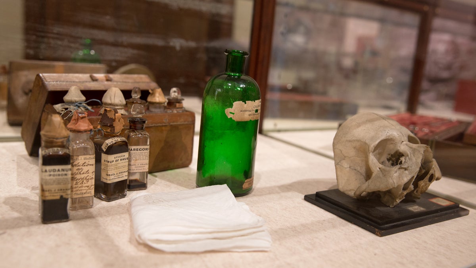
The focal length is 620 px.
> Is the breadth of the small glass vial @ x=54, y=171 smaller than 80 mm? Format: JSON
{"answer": true}
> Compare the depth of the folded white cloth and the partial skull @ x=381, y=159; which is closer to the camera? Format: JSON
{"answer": "folded white cloth"}
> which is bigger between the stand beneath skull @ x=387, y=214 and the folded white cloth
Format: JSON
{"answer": "stand beneath skull"}
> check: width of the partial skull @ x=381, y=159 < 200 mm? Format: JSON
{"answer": true}
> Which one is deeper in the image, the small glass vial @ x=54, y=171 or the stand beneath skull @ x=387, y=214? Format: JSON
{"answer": "stand beneath skull"}
